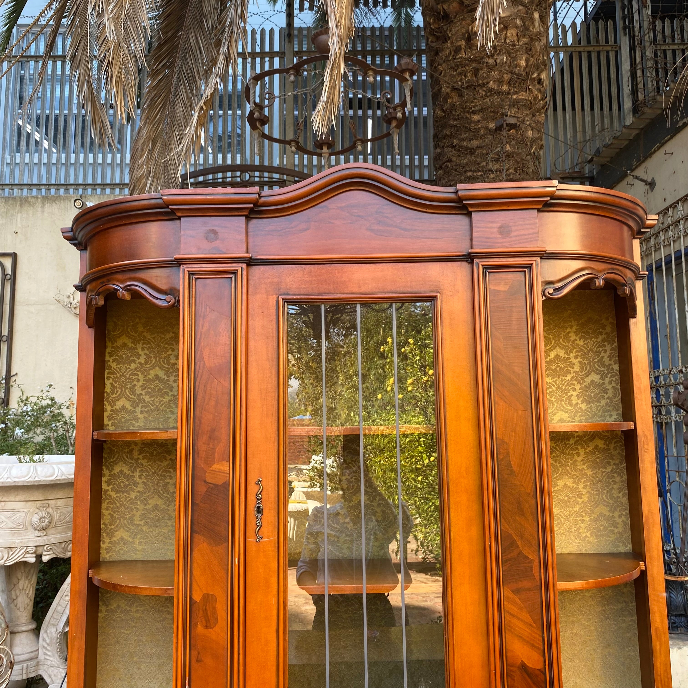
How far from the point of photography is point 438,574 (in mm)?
2066

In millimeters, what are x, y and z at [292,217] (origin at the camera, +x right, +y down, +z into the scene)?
(-175, -428, 2154)

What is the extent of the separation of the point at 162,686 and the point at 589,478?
6.31 feet

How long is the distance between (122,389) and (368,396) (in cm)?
109

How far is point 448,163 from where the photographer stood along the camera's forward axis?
377 cm

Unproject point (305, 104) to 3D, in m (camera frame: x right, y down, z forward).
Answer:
(-0.36, -2.24, 5.95)

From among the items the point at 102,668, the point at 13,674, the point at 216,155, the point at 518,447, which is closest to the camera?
the point at 518,447

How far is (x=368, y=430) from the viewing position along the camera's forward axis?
7.04 feet

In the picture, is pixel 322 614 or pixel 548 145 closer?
pixel 322 614

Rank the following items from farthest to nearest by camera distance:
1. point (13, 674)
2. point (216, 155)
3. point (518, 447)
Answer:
point (216, 155) > point (13, 674) > point (518, 447)

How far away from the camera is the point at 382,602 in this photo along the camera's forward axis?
2.10 meters

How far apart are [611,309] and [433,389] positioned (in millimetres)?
985

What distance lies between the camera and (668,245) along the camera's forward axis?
4055mm

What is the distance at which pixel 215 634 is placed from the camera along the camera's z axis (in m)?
2.01

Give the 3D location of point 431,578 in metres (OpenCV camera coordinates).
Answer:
(0.28, 0.77, 2.07)

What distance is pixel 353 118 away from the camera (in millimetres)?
6070

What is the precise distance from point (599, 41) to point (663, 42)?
760 millimetres

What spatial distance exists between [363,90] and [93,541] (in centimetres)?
479

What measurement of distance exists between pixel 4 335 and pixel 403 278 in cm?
414

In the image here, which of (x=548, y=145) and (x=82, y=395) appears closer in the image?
(x=82, y=395)

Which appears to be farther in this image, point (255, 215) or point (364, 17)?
point (364, 17)

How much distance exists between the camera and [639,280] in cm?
242

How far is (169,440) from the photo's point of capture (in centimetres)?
266
